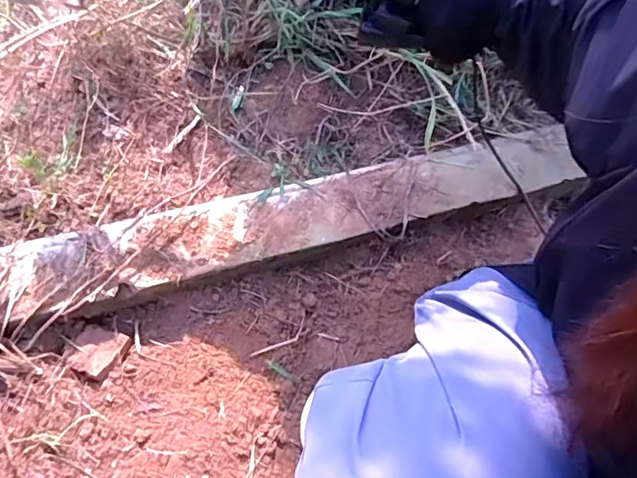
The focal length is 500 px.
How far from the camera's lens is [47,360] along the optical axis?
575mm

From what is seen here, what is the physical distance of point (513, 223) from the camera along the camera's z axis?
0.77 meters

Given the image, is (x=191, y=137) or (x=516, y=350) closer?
(x=516, y=350)

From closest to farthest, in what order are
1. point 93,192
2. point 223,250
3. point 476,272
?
point 476,272
point 223,250
point 93,192

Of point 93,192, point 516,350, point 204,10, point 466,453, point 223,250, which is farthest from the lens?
point 204,10

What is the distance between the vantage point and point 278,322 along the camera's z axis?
2.152 ft

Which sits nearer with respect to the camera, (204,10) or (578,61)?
(578,61)

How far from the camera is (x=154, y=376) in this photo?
23.67 inches

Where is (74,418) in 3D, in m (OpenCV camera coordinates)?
(-0.283, 0.208, 0.560)

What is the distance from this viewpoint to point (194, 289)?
648mm

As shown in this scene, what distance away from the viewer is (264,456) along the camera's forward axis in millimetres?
596

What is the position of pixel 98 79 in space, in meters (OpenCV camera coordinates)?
(-0.339, -0.244, 0.743)

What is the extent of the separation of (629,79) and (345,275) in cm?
43.2

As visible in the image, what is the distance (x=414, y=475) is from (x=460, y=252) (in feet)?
1.78

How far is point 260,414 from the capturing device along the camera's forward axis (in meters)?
0.61

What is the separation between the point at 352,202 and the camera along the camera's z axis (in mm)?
669

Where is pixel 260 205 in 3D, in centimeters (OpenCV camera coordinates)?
(-7.8, -4.3, 64.8)

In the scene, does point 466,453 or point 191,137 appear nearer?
point 466,453

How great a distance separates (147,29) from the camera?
75.3 cm

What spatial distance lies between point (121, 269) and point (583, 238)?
0.47m

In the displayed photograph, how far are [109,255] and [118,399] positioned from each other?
171 millimetres

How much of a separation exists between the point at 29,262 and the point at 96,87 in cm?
31.1

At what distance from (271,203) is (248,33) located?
1.008 ft
